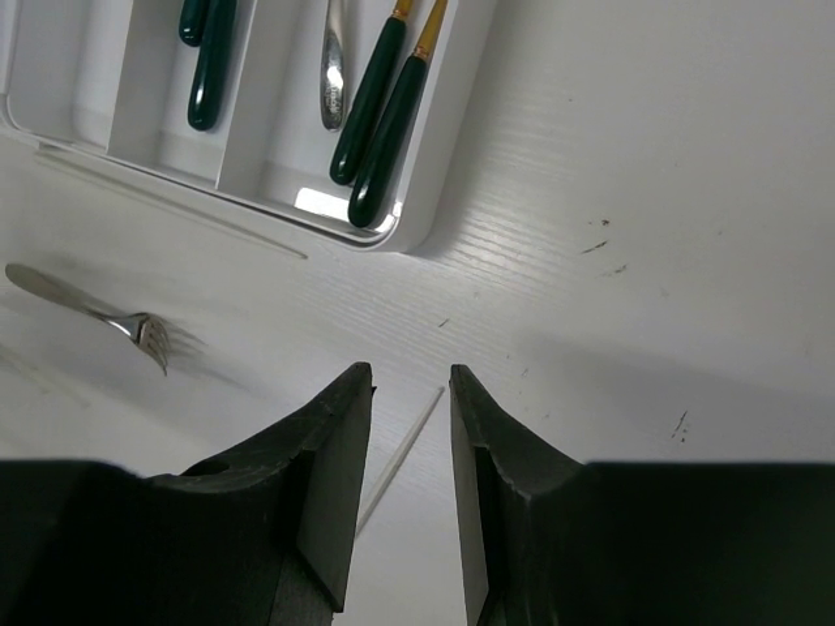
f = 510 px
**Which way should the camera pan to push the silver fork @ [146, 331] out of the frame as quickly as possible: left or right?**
right

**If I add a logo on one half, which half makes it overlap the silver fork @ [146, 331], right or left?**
left

